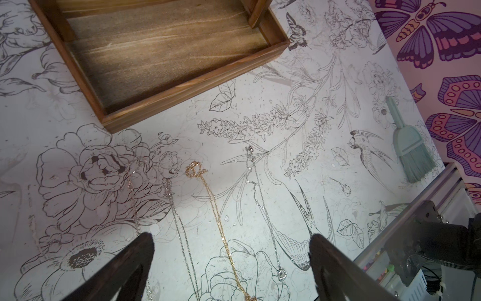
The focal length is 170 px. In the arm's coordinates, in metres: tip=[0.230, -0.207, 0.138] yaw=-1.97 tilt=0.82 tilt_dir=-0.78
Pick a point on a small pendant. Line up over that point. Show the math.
Small pendant: at (281, 272)
Spot straight below the gripper: (195, 218)
Gap right in the image: about 0.125 m
Gap up in the image: about -0.072 m
Image right, in the arm's axes = (cos(yaw), sin(yaw)) = (cos(-1.97), sin(-1.97)) = (-0.389, -0.921)
Image up, in the arm's axes = (-sin(yaw), cos(yaw)) = (0.921, -0.389)
Move = gap right * image right + gap up * image up = 0.125 * (-0.389, -0.921) + (-0.072) * (0.921, -0.389) = (-0.115, -0.087) m
New position = tip + move = (0.230, -0.207) + (-0.115, -0.087) = (0.115, -0.294) m
Distance to move = sqrt((-0.115)^2 + (-0.087)^2) = 0.144 m
Lined up already (within 0.02 m)? 0.144 >= 0.02, so no
